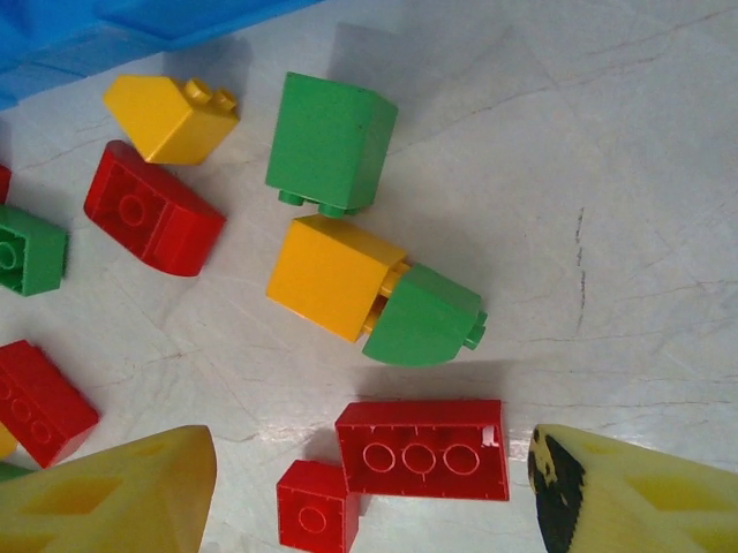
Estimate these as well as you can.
- d(the rounded green brick at 421,317, the smaller red brick at 314,507): 10 cm
- greater camera distance (the rounded green brick at 421,317, the upturned red brick at 421,451): the upturned red brick
- depth to the yellow brick at 336,278: 16 cm
